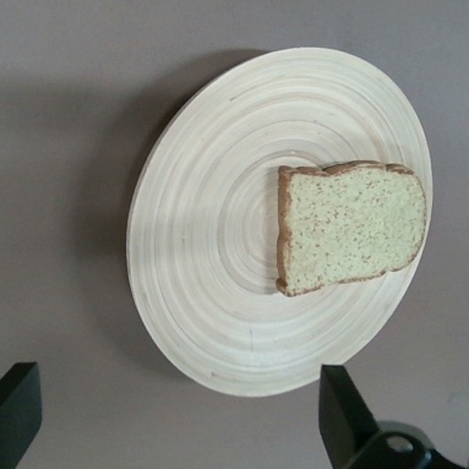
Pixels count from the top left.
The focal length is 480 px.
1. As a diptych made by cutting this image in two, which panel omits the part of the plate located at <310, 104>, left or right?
Left
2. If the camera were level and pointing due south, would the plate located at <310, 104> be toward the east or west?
West
